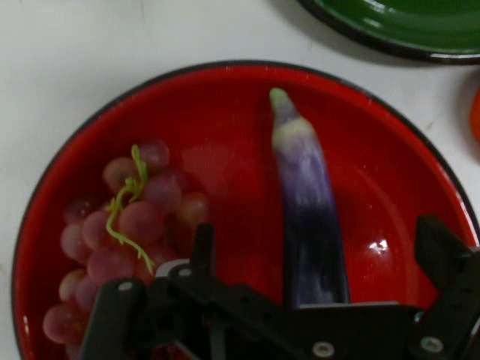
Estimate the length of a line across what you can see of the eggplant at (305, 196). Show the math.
Actual size ≈ 2.5 cm
Opposite edges: (282, 198), (333, 194)
Size in the image = √((333 - 282)² + (198 - 194)²) = 51 px
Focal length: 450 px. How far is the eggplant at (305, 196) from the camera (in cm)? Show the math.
Distance from the camera = focal length · actual size / size in the image = 450 · 2.5 / 51 = 22.1 cm
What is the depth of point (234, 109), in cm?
24.4
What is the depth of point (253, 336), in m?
0.105
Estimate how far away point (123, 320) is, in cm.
11.3
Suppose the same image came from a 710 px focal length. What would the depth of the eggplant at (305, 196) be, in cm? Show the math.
Distance from the camera = focal length · actual size / size in the image = 710 · 2.5 / 51 = 34.8 cm
